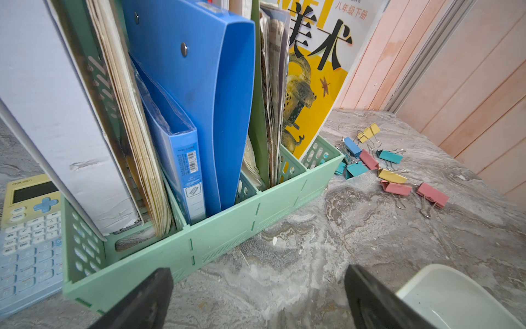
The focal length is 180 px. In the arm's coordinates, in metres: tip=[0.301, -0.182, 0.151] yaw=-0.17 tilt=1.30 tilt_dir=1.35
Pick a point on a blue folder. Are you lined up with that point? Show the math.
Blue folder: pixel (207, 79)
Spot straight below the gripper: (235, 326)
Offset right in the image: about -0.041 m
Offset up in the image: about 0.078 m
Image right, in the arm's axes = (cos(yaw), sin(yaw)) = (cos(-0.17), sin(-0.17)) = (0.986, -0.169)
Image up, in the arm's axes = (-sin(yaw), cos(yaw)) = (0.169, 0.986)
Move = offset right * image right + offset up * image up = -0.041 * (0.986, -0.169) + 0.078 * (0.169, 0.986) = (-0.027, 0.084) m
New position = tip + move = (0.301, -0.182) + (-0.027, 0.084) = (0.274, -0.098) m
Length of the move = sqrt((-0.027)^2 + 0.084^2) = 0.088 m
Lined up (within 0.02 m)? 0.088 >= 0.02, so no
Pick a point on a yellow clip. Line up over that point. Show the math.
Yellow clip: pixel (386, 175)
Spot straight below the gripper: (235, 326)
Offset right in the image: about 0.300 m
Offset up in the image: about 0.241 m
Image right, in the arm's axes = (cos(yaw), sin(yaw)) = (cos(-0.17), sin(-0.17)) = (0.986, -0.169)
Image up, in the arm's axes = (-sin(yaw), cos(yaw)) = (0.169, 0.986)
Move = offset right * image right + offset up * image up = 0.300 * (0.986, -0.169) + 0.241 * (0.169, 0.986) = (0.337, 0.187) m
New position = tip + move = (0.301, -0.182) + (0.337, 0.187) = (0.638, 0.005) m
Length of the move = sqrt(0.337^2 + 0.187^2) = 0.385 m
Lined up already (within 0.02 m)? 0.385 >= 0.02, so no
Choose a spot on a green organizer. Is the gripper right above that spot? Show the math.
Green organizer: pixel (103, 272)
Spot straight below the gripper: (235, 326)
Offset right in the image: about -0.101 m
Offset up in the image: about 0.012 m
Image right, in the arm's axes = (cos(yaw), sin(yaw)) = (cos(-0.17), sin(-0.17)) = (0.986, -0.169)
Image up, in the arm's axes = (-sin(yaw), cos(yaw)) = (0.169, 0.986)
Move = offset right * image right + offset up * image up = -0.101 * (0.986, -0.169) + 0.012 * (0.169, 0.986) = (-0.098, 0.029) m
New position = tip + move = (0.301, -0.182) + (-0.098, 0.029) = (0.203, -0.153) m
Length of the move = sqrt((-0.098)^2 + 0.029^2) = 0.102 m
Lined up (within 0.02 m)? 0.102 >= 0.02, so no
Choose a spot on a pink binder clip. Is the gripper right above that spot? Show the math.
Pink binder clip: pixel (368, 159)
Spot straight below the gripper: (235, 326)
Offset right in the image: about 0.281 m
Offset up in the image: about 0.289 m
Image right, in the arm's axes = (cos(yaw), sin(yaw)) = (cos(-0.17), sin(-0.17)) = (0.986, -0.169)
Image up, in the arm's axes = (-sin(yaw), cos(yaw)) = (0.169, 0.986)
Move = offset right * image right + offset up * image up = 0.281 * (0.986, -0.169) + 0.289 * (0.169, 0.986) = (0.326, 0.237) m
New position = tip + move = (0.301, -0.182) + (0.326, 0.237) = (0.627, 0.055) m
Length of the move = sqrt(0.326^2 + 0.237^2) = 0.403 m
Lined up (within 0.02 m)? 0.403 >= 0.02, so no
